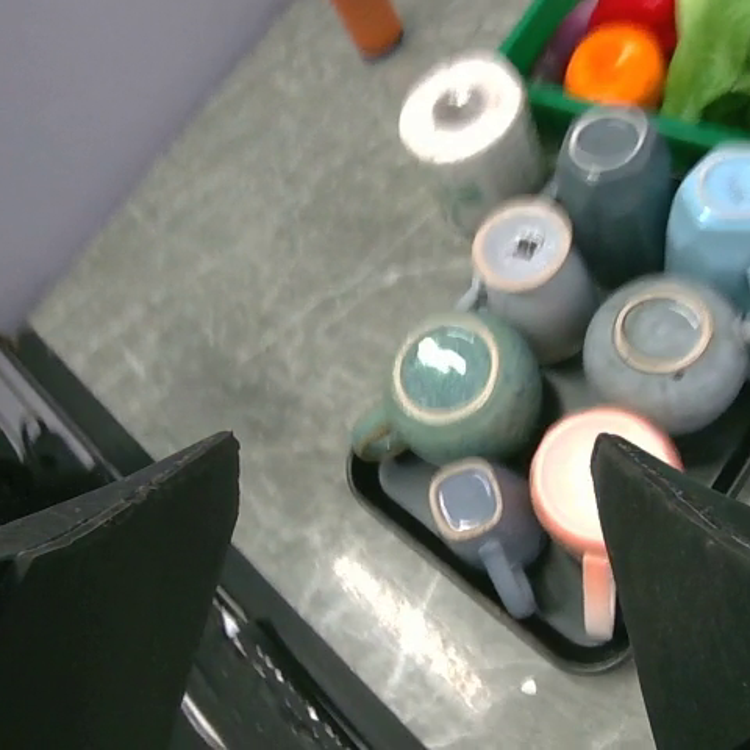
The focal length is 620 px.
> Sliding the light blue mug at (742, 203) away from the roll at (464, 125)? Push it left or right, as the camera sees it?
right
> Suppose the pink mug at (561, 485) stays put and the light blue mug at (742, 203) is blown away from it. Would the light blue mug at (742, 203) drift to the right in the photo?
yes
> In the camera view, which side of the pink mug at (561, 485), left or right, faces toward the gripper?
left
